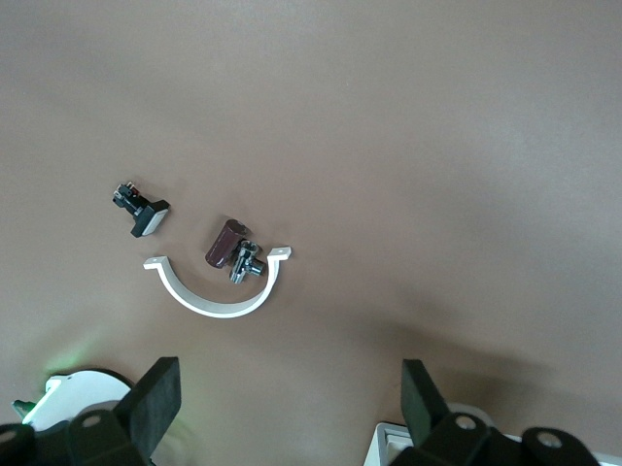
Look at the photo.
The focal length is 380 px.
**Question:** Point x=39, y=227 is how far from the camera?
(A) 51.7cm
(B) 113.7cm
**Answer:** A

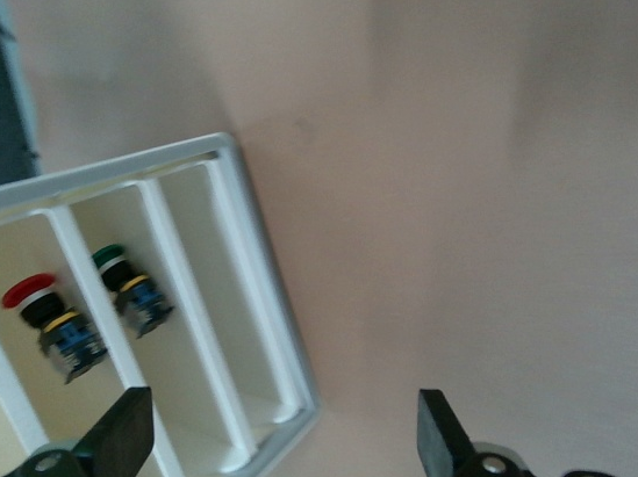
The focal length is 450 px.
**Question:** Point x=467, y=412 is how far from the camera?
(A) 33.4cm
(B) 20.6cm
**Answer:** A

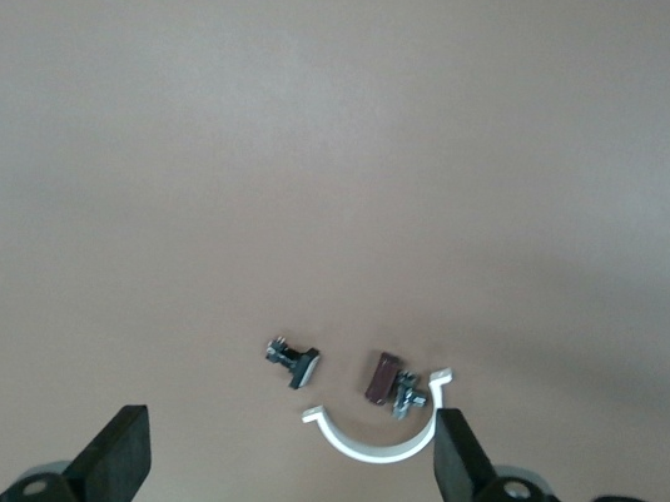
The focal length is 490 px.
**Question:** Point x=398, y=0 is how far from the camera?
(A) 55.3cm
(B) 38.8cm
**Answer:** A

